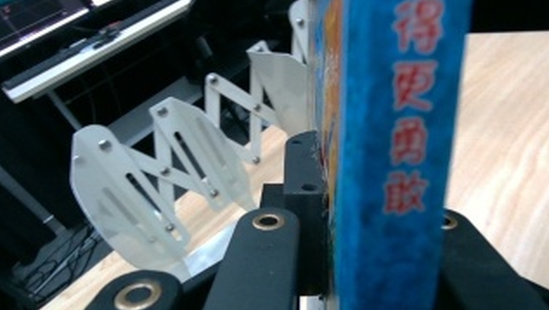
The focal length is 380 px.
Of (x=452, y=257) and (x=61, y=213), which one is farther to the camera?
(x=61, y=213)

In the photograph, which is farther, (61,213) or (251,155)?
(61,213)

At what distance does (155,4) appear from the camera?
2044mm

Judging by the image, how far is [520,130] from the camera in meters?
0.363

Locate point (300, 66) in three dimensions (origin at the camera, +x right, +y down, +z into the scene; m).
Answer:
(0.024, -0.081, 0.348)

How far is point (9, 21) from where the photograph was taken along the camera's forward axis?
5.553 ft

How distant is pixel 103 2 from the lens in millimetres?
1910

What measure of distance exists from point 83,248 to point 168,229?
163.4 cm

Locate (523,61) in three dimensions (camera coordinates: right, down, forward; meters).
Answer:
(0.317, -0.120, 0.455)

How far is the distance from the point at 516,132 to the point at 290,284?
1.288 feet

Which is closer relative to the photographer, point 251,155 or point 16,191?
point 251,155

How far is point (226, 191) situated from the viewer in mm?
419

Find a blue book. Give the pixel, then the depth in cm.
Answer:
[390, 139], 4.7 cm

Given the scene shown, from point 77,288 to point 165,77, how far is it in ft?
5.742

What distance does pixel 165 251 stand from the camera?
0.391 metres

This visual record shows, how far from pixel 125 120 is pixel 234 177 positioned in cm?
171.6

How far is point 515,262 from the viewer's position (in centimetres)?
25.6

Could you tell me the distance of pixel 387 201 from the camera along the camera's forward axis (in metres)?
0.049
